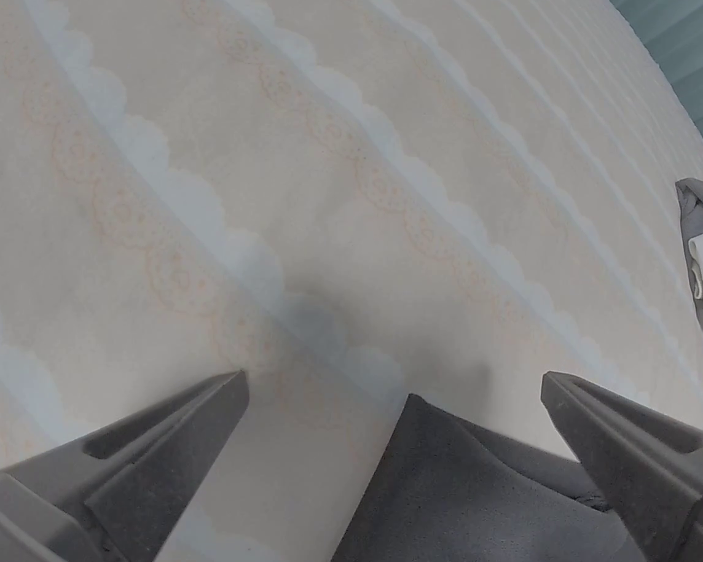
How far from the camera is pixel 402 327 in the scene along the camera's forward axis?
11.8 cm

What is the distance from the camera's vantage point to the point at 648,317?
0.637 feet

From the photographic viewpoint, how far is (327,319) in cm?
10.8

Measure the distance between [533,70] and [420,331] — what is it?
0.23 metres

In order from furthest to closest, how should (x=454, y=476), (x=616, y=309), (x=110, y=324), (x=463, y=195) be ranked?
(x=616, y=309), (x=463, y=195), (x=454, y=476), (x=110, y=324)

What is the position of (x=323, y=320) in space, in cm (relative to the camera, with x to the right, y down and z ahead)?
(-0.9, 1.3, 10.8)

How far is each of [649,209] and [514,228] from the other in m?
0.23

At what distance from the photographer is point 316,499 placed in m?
0.10

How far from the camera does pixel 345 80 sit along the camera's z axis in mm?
124

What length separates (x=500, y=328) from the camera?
0.441ft

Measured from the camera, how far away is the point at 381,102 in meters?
0.13

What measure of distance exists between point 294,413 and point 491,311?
91 mm

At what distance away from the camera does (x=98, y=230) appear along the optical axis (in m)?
0.09

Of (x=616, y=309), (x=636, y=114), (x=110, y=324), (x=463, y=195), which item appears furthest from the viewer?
(x=636, y=114)

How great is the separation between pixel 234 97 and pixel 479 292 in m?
0.13

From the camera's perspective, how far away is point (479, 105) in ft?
0.51

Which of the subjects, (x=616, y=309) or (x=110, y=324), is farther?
(x=616, y=309)

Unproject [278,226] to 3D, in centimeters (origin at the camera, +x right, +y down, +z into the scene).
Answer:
(-2.5, -1.8, 10.7)

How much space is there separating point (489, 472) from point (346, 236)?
0.353 feet

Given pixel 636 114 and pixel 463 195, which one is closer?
pixel 463 195

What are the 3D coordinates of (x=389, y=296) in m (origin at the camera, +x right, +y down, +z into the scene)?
(0.014, 0.006, 0.117)

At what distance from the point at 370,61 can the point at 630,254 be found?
0.24 metres

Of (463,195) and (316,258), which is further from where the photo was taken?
(463,195)
